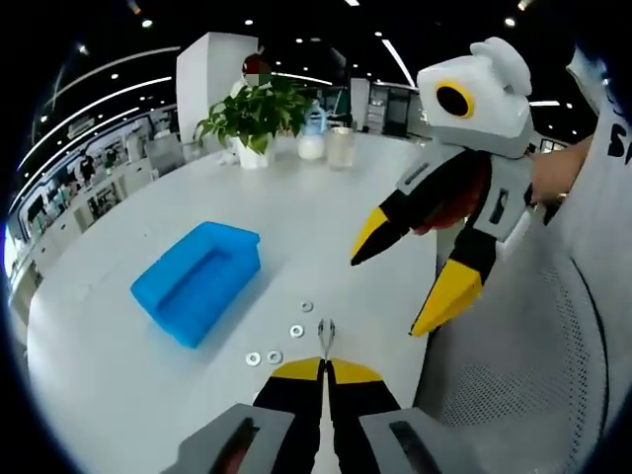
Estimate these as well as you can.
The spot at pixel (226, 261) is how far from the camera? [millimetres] 298
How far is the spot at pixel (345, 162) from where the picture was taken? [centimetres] 60.1
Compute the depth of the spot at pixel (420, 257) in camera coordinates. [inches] 12.6
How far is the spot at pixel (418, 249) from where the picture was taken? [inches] 13.1
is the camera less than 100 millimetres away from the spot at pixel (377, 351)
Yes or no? No
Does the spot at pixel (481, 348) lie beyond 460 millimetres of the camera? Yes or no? No
